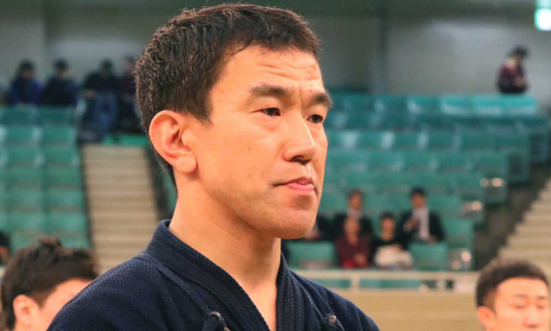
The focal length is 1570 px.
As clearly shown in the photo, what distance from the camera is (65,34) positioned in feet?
86.0

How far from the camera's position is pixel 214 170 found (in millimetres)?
2262

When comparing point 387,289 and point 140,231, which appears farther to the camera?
point 140,231

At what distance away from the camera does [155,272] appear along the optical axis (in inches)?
87.7

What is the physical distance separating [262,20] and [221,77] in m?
0.14

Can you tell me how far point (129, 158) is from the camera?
18656mm

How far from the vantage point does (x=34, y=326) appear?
4207 mm

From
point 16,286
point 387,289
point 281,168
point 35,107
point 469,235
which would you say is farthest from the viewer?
point 35,107

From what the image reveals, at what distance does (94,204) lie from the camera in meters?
16.5

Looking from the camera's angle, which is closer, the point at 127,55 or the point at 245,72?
the point at 245,72

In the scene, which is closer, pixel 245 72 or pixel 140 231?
pixel 245 72

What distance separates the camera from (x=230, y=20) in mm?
2346

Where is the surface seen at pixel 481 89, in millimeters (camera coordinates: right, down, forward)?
(3468, -1282, 26437)

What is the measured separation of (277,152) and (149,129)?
0.86ft

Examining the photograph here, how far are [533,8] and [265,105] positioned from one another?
24.7 m

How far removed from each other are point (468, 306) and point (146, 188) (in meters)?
6.51

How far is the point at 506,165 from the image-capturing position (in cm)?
1733

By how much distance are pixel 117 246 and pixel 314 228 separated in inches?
117

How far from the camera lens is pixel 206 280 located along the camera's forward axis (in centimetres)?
224

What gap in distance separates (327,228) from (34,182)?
155 inches

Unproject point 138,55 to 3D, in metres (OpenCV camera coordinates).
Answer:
(-0.23, -0.18, 2.62)

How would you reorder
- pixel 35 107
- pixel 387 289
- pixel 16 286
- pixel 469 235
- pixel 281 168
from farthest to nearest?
pixel 35 107
pixel 469 235
pixel 387 289
pixel 16 286
pixel 281 168

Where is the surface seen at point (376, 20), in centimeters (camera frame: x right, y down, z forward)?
(173, -247, 2691)
